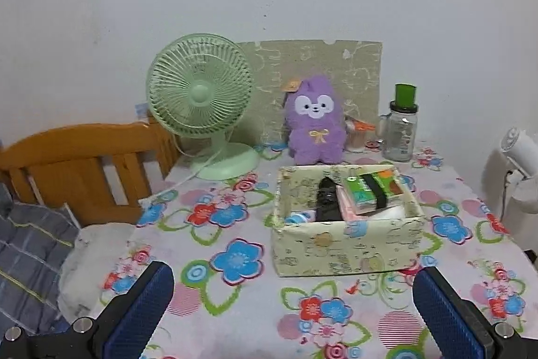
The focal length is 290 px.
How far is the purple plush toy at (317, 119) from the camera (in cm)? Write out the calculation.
Physical span ~ 13.5 cm
Endpoints: (287, 123), (343, 117)
Apparent span = sqrt((343 - 287)**2 + (123 - 117)**2) = 56 px
Depth = focal length * physical span / apparent span = 290 * 13.5 / 56 = 69.9 cm
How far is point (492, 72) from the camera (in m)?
0.693
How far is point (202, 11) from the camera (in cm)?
61.1
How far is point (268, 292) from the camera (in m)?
0.373
